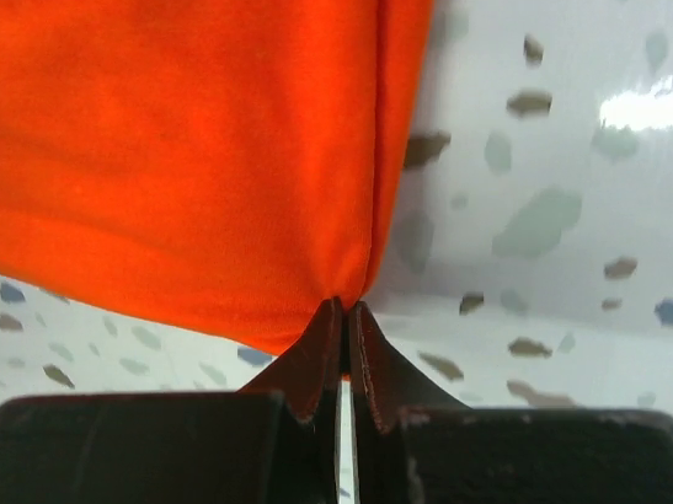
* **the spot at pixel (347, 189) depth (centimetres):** 13
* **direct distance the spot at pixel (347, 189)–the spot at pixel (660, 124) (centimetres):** 8
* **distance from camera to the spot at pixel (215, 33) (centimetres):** 12
